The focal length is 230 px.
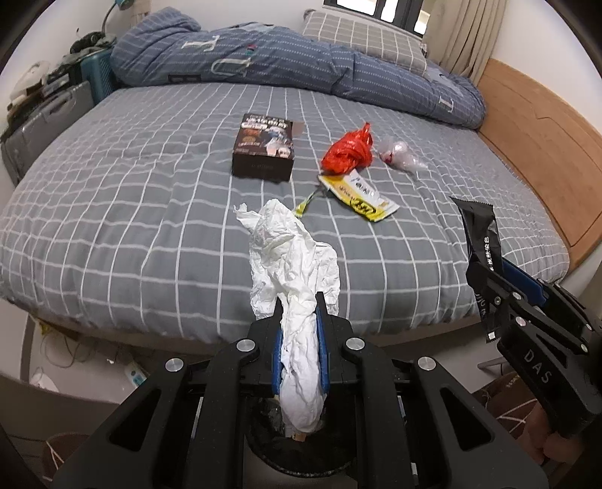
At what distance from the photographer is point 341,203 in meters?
0.328

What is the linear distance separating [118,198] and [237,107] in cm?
43.1

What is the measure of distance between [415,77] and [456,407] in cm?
113.0

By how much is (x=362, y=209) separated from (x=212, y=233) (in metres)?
0.205

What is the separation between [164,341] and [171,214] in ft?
0.743

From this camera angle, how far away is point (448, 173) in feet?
1.637

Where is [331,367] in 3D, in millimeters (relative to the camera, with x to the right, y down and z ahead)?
(11, 39, 68)

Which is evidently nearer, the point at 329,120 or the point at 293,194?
the point at 293,194

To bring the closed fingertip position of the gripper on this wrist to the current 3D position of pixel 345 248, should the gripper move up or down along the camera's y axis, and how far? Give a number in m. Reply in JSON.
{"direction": "up", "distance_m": 0.033}

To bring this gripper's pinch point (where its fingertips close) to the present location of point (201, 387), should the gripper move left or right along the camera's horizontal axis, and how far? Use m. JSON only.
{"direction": "left", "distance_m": 0.032}

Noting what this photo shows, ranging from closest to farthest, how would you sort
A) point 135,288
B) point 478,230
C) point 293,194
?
1. point 478,230
2. point 135,288
3. point 293,194

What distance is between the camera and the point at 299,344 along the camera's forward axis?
0.087 m

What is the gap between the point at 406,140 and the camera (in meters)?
0.585

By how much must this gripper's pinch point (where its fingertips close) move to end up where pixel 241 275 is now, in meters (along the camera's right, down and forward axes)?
(-0.060, -0.005, 0.106)

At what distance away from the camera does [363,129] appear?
1.233 ft

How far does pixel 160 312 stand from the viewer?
21.3 cm

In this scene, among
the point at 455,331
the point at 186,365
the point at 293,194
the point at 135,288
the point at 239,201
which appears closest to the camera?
the point at 186,365

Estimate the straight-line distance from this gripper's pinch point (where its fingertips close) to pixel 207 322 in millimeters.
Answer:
141

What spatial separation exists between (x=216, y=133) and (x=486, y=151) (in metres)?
1.273

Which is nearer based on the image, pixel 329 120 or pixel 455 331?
pixel 329 120

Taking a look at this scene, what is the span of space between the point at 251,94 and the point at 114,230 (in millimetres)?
636

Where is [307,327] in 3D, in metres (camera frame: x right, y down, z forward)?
(0.004, 0.034, 0.093)

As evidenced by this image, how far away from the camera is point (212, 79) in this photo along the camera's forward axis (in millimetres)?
686

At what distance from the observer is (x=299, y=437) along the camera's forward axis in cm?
48.4

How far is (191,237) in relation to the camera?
24.0 cm

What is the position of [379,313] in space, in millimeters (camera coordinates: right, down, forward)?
(95, 80, 257)

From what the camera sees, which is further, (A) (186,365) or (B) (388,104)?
(B) (388,104)
